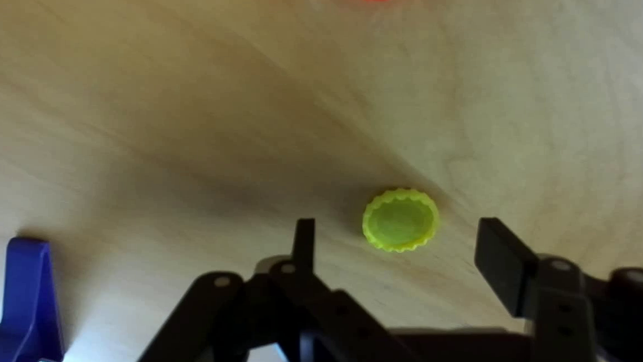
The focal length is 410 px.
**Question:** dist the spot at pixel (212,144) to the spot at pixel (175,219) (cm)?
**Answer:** approx 4.3 cm

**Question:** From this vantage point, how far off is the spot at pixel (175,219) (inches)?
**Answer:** About 6.9 in.

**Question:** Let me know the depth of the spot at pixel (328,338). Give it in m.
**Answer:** Approximately 0.086 m.

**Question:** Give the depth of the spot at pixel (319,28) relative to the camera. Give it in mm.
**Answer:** It's about 128 mm away.

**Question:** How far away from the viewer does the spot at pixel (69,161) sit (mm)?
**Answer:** Close to 158 mm.

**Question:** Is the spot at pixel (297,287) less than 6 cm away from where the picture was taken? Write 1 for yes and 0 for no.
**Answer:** 0

